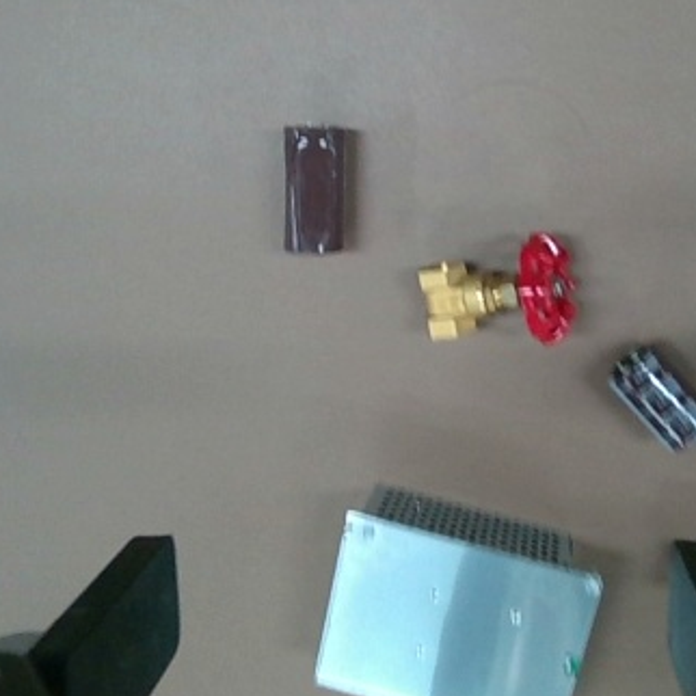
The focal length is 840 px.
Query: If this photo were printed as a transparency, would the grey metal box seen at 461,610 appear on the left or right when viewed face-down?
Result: left
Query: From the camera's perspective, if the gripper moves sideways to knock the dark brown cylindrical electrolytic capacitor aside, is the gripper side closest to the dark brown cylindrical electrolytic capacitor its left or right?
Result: left
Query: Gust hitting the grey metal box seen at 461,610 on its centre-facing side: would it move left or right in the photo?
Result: right
